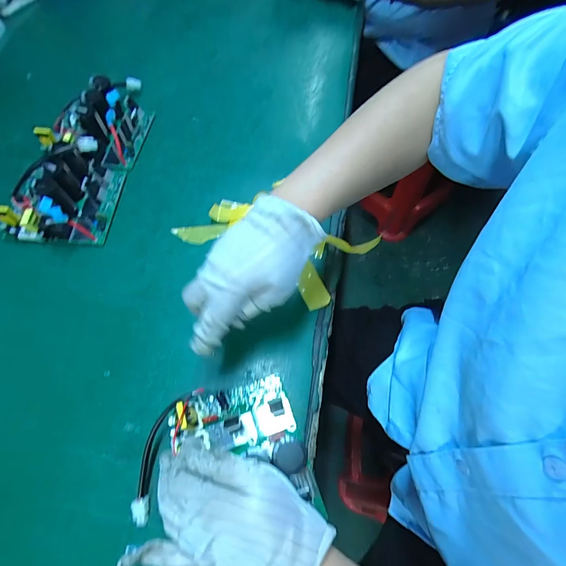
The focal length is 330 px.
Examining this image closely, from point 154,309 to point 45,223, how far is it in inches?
7.05

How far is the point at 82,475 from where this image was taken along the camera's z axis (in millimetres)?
309

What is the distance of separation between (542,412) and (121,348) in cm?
37.6

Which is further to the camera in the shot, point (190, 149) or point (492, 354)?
point (190, 149)

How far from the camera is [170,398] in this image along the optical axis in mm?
341

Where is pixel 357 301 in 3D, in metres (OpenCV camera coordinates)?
(0.259, 0.070, 1.189)

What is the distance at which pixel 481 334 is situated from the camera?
9.23 inches

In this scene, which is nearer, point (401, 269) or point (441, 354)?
point (441, 354)

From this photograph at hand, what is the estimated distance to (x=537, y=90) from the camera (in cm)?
22.9

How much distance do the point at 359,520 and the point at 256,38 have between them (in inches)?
44.34

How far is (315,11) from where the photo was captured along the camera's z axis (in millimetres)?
660

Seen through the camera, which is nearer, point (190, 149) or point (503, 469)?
point (503, 469)

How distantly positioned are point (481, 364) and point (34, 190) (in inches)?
19.61

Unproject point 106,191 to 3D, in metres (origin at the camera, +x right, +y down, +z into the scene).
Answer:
(-0.243, -0.124, 0.458)

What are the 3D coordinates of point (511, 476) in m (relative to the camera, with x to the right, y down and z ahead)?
(0.141, 0.121, 0.206)

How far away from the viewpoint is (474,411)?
0.237m

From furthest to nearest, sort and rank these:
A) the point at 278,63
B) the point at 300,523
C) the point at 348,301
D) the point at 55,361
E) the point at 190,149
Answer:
the point at 348,301 > the point at 278,63 > the point at 190,149 > the point at 55,361 > the point at 300,523

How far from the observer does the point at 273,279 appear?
280mm

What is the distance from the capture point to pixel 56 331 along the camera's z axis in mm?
370

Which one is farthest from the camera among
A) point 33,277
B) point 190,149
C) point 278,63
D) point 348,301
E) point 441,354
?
point 348,301

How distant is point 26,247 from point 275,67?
493 mm

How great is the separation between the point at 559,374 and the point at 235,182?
0.414 metres

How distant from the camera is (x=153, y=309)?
0.389 meters
